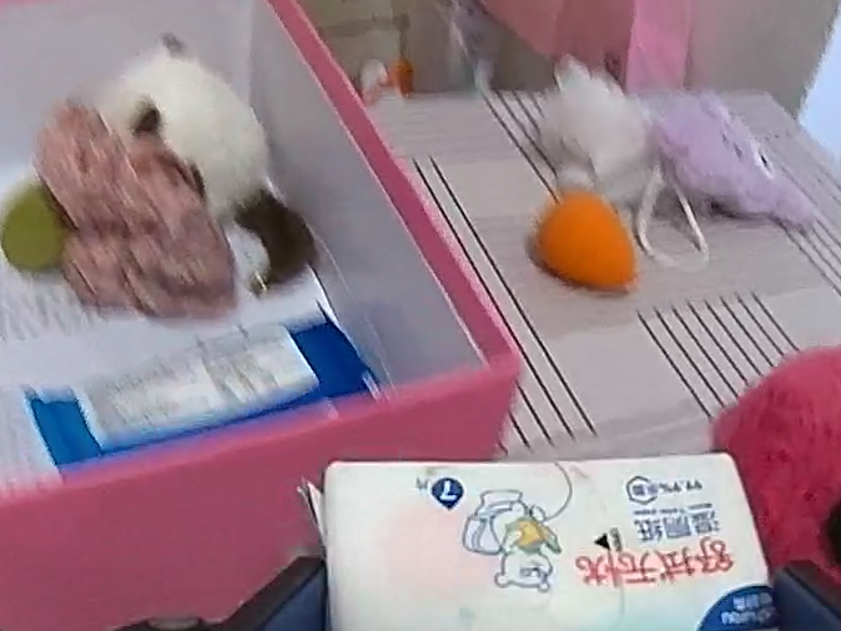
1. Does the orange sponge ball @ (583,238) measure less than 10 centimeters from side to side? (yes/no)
yes
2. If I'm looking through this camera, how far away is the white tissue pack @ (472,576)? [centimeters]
15.2 centimeters.
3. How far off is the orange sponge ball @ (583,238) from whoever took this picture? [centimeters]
43.2 centimeters from the camera.
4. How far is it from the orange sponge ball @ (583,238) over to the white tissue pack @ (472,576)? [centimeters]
Best guess: 29.6 centimeters.
